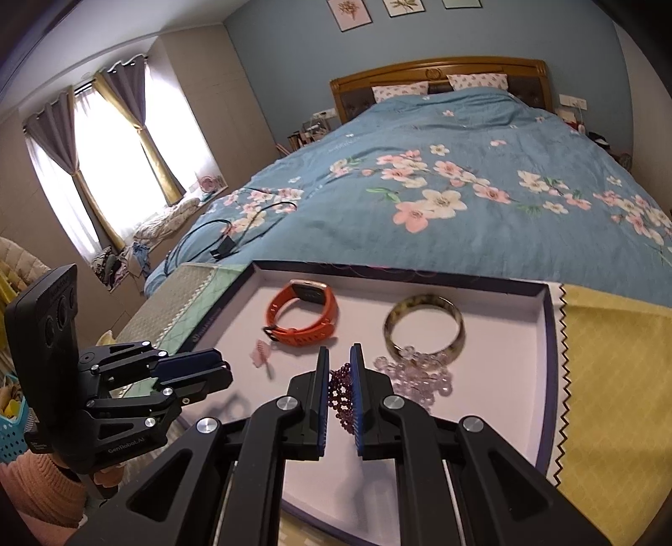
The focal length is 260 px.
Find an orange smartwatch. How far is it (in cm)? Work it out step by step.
Position in the image: (309, 290)
Edge pixels: (294, 346), (309, 280)
Apparent span = √((309 - 294)² + (346 - 280)²) = 68 px
Physical span ≈ 6.1 cm
Distance = focal length × physical span / apparent span = 260 × 6.1 / 68 = 23.3 cm
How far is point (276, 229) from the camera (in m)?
0.549
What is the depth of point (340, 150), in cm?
89.7
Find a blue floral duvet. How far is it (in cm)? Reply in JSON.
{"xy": [470, 181], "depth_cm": 49.0}
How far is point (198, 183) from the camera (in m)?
2.237
